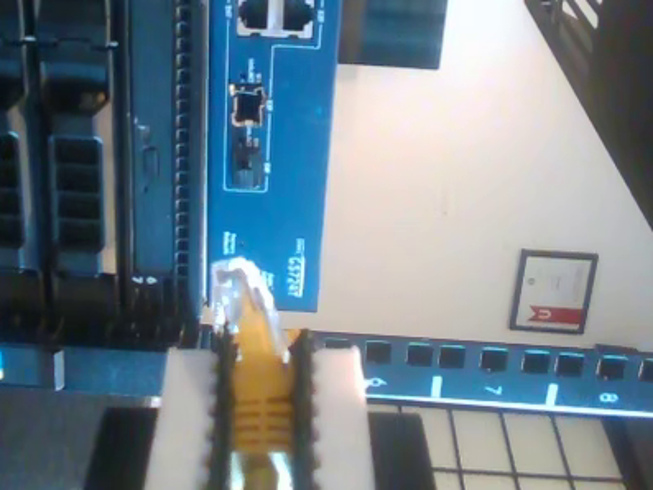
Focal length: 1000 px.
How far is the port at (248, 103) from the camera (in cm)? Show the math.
Physical size ~ 1.5 cm
Opposite edges: (248, 84), (248, 125)
Apparent size = 125 - 84 = 41 px
Depth = focal length * physical size / apparent size = 1000 * 1.5 / 41 = 36.6 cm
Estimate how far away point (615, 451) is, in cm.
309.4
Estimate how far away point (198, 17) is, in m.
0.326
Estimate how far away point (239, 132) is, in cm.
35.5
